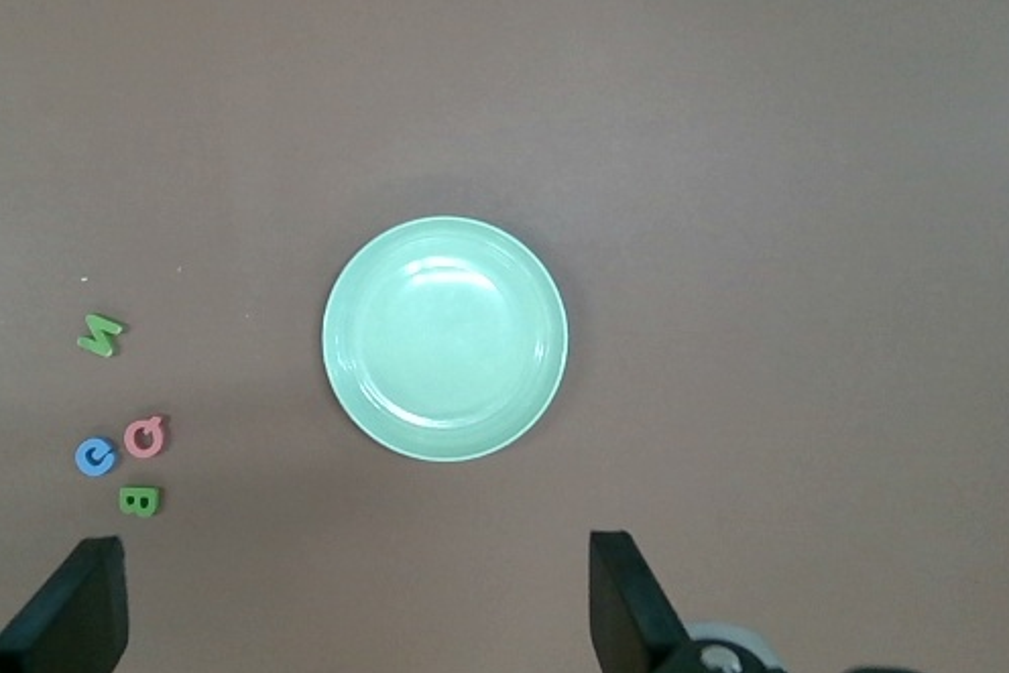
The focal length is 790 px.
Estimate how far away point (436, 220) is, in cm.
64.1
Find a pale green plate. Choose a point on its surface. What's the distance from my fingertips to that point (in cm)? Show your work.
Where the fingertips would meet: at (357, 547), depth ≈ 16.4 cm
Pale green plate: at (442, 318), depth ≈ 65.5 cm
Forward = object depth - fingertip depth = 65.5 - 16.4 = 49.1 cm
Right of the fingertips ≈ 3.8 cm
Down from the fingertips ≈ -1.3 cm
Straight-line distance = √(forward² + right² + down²) = √(49.1² + 3.8² + (-1.3)²) = 49.3 cm
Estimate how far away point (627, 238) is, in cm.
65.7
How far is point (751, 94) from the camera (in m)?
0.66
